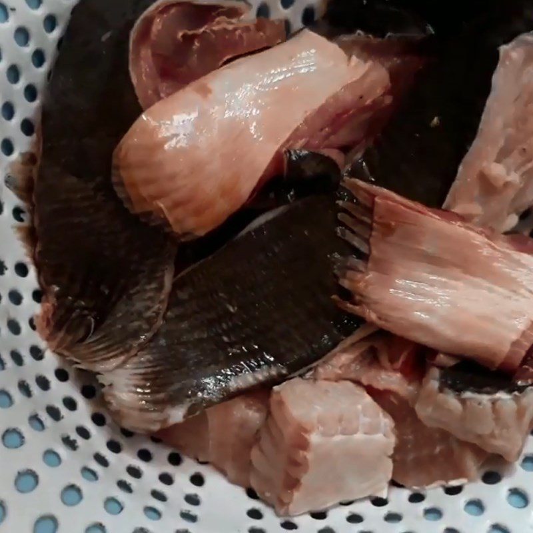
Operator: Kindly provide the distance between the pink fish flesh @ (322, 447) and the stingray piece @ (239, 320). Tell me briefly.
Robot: Best guess: 6 centimeters.
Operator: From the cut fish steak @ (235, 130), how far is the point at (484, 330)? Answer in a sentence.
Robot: That's roughly 12 centimeters.
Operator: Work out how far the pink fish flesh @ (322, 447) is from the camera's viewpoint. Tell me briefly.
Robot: About 38 centimeters from the camera.
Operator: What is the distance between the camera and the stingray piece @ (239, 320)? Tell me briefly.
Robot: Roughly 40 centimeters from the viewpoint.
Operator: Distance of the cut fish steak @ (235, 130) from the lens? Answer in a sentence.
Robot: I'd estimate 39 centimeters.
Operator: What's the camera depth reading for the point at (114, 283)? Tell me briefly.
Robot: About 40 centimeters from the camera.
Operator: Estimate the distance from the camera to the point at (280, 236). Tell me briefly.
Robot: 40 centimeters or so.
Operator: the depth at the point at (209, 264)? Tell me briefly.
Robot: Roughly 40 centimeters from the viewpoint.
